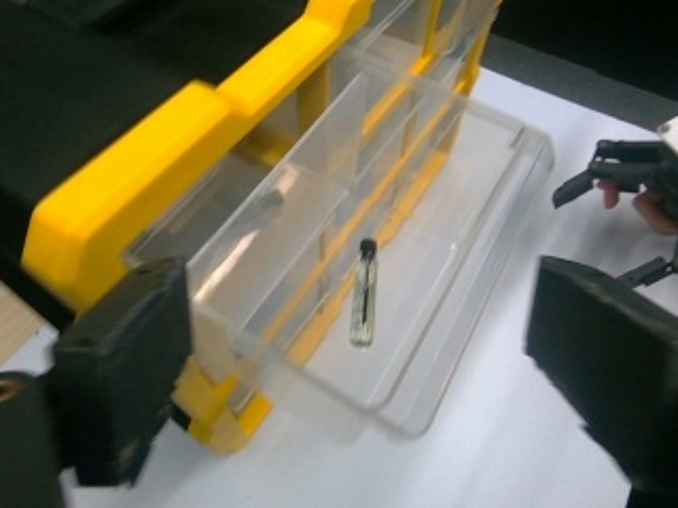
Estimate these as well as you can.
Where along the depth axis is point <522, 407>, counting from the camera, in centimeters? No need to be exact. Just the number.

41

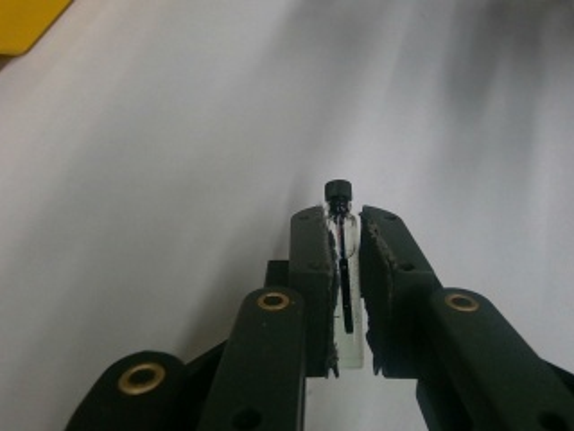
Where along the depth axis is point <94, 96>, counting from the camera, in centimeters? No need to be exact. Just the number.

16

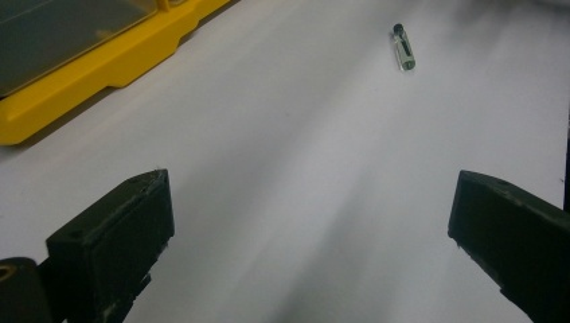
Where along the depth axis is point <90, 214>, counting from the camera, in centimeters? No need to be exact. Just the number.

6

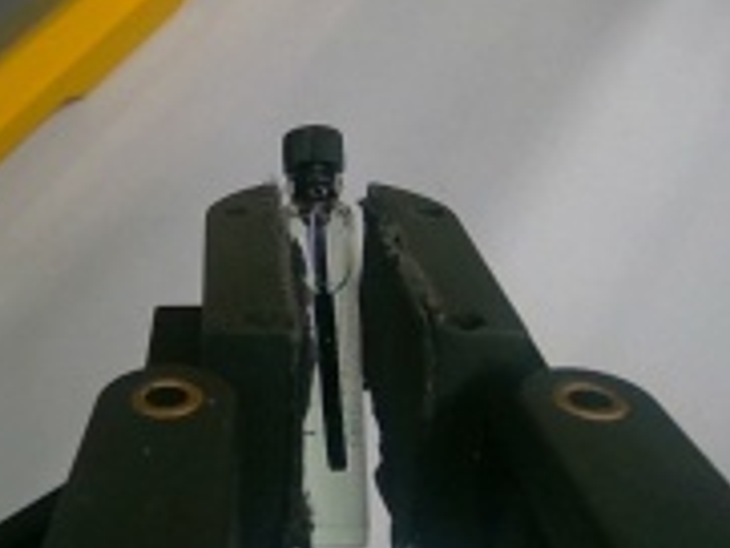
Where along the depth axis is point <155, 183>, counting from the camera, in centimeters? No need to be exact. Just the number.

25

